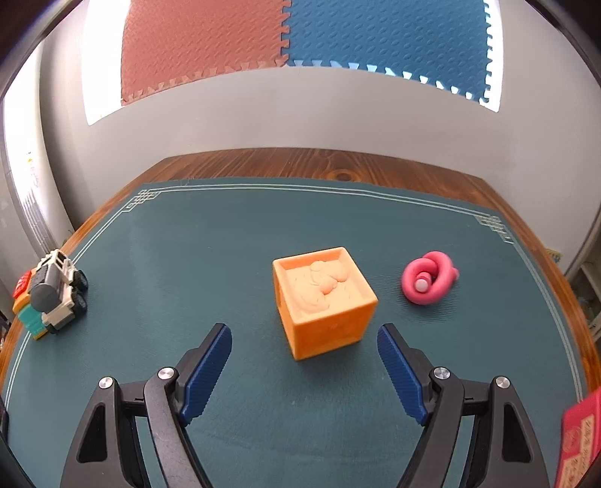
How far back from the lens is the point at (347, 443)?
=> 0.117 m
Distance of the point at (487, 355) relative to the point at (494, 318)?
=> 0.050 m
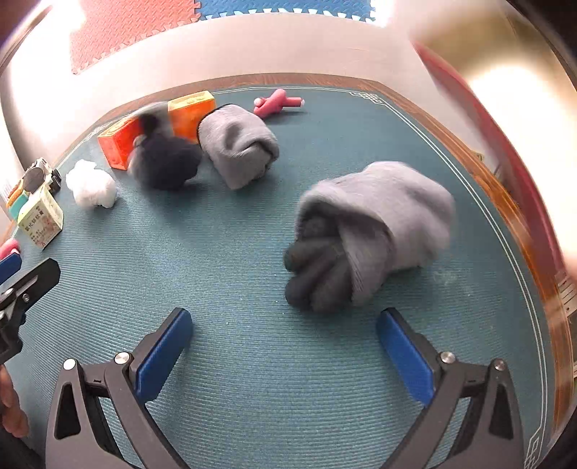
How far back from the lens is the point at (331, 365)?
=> 0.100 m
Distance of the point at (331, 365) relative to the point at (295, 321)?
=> 0.031 m
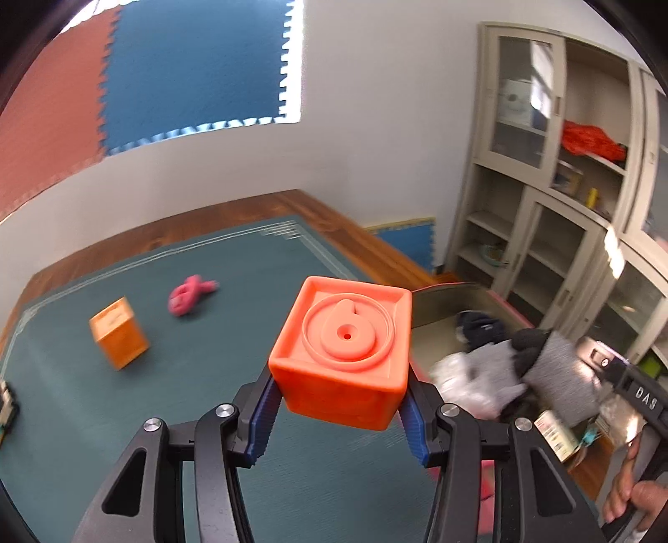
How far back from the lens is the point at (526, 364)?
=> 0.183 m
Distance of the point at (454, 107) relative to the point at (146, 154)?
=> 1.251 m
